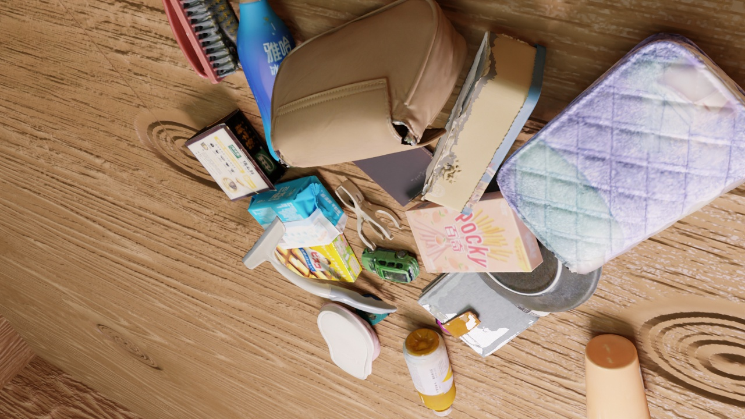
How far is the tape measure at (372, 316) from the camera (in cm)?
88.4
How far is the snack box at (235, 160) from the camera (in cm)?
75.6
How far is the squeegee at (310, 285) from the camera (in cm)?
81.4
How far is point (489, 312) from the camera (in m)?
0.689
